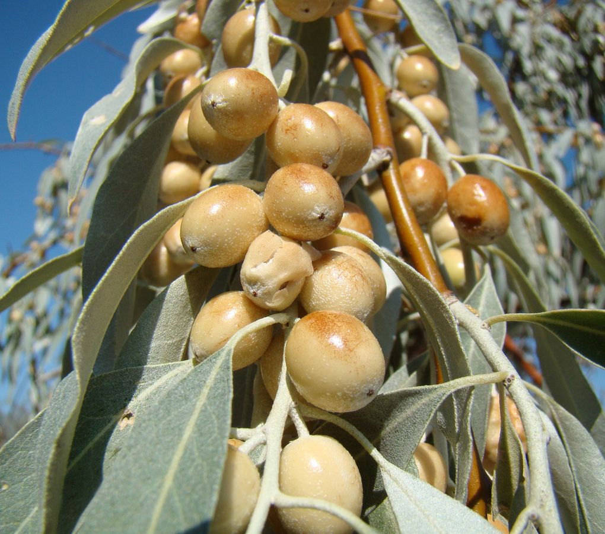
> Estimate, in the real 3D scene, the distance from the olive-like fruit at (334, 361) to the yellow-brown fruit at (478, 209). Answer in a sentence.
The distance of the olive-like fruit at (334, 361) from the yellow-brown fruit at (478, 209) is about 6.3 centimetres.
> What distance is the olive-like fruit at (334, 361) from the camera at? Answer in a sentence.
Measured from the camera, the olive-like fruit at (334, 361) is 10.2 centimetres away.
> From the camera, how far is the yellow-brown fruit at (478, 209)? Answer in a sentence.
The yellow-brown fruit at (478, 209) has a depth from the camera of 15.4 centimetres.
